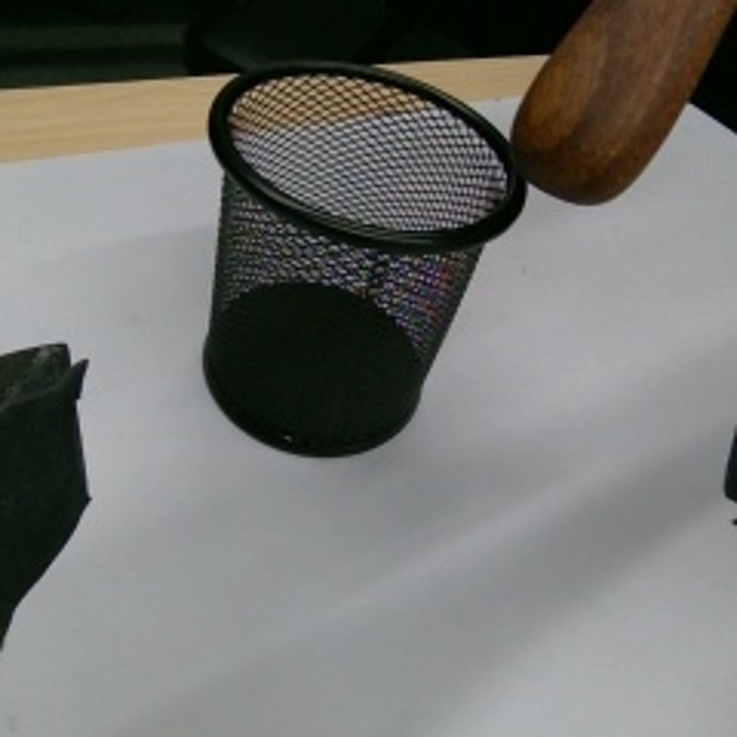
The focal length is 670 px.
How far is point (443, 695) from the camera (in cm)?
18.7
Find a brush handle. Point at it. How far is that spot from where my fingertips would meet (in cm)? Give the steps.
Where the fingertips would meet: pixel (421, 380), depth ≈ 11.2 cm
Brush handle: pixel (621, 69), depth ≈ 13.0 cm
Ahead = object depth - fingertip depth = 13.0 - 11.2 = 1.8 cm
Right of the fingertips ≈ 4.1 cm
Down from the fingertips ≈ -6.1 cm
Total distance = √(ahead² + right² + down²) = √(1.8² + 4.1² + (-6.1)²) = 7.6 cm
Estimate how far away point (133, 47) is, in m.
1.67
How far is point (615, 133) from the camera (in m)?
0.13
